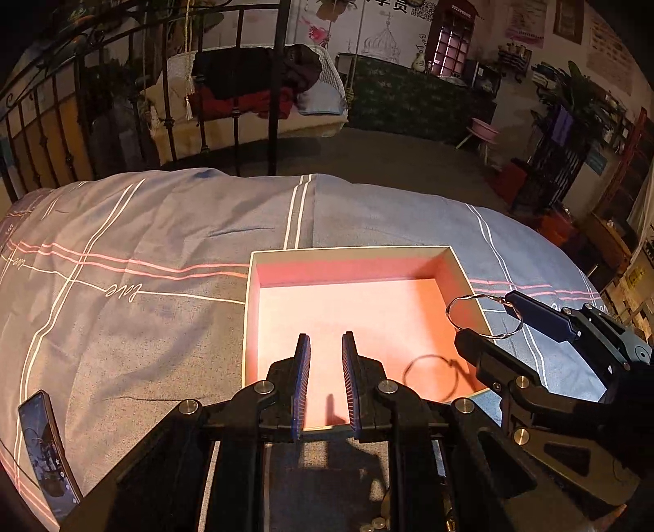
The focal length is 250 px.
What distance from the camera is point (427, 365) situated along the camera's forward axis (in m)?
0.210

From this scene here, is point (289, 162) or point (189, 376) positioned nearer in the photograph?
point (189, 376)

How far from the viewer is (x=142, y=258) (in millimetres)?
253

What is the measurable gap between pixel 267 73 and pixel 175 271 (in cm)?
139.2

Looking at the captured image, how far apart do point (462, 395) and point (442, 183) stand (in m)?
1.769

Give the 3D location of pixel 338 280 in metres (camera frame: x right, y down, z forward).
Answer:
(0.012, 0.004, 0.257)

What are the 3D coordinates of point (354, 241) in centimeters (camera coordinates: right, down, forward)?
(3.4, -4.3, 30.6)

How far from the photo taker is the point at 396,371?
0.206 meters

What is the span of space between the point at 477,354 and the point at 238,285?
22.3 centimetres

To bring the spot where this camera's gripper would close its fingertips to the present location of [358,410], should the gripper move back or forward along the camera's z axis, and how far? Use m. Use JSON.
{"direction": "back", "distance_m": 0.058}

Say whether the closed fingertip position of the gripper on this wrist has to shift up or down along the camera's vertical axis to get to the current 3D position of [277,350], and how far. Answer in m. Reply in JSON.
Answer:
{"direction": "down", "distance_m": 0.031}

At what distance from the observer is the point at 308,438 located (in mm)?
165

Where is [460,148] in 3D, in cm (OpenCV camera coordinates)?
(152.8, -146.2, 231.8)

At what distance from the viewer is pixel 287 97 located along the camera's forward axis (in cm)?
111.9

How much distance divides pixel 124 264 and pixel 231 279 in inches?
6.19

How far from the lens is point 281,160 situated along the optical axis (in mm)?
1494

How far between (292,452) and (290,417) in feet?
0.413

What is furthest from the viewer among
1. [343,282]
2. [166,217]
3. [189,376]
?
[166,217]

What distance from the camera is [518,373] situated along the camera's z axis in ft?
0.271

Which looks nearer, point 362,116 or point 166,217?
point 166,217

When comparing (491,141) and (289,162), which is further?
(491,141)

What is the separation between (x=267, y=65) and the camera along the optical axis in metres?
1.026

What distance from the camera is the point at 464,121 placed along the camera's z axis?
211.5 cm

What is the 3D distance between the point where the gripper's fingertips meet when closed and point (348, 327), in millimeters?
104

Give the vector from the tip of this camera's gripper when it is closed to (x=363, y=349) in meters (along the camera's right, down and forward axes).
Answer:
(0.034, 0.031, 0.088)

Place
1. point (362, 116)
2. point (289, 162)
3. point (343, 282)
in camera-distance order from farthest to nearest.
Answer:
point (362, 116) > point (289, 162) > point (343, 282)

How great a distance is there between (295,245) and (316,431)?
0.214 m
